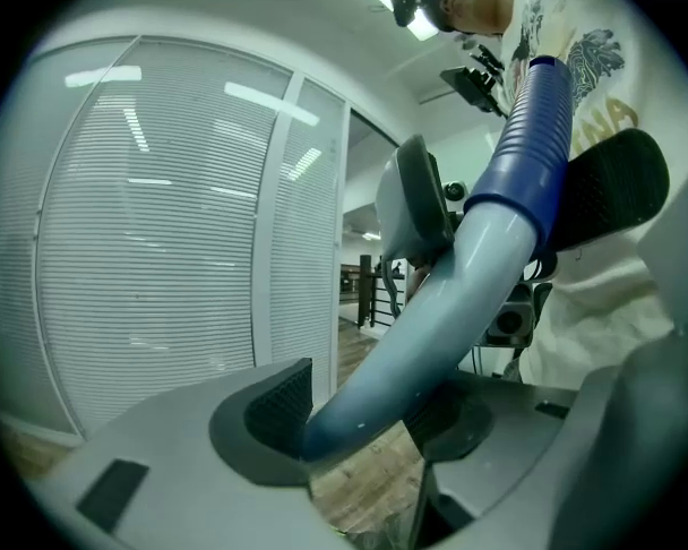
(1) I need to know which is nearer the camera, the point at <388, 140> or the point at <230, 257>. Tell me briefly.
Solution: the point at <230, 257>
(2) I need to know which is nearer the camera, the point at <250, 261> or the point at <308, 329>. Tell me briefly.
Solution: the point at <250, 261>
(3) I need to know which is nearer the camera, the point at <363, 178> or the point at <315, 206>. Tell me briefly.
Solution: the point at <315, 206>
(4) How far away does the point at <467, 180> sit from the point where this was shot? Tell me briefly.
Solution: About 123 cm.
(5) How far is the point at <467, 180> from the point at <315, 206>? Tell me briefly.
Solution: About 140 cm.
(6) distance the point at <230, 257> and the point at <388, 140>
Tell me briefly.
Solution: Around 180 cm, point to point.
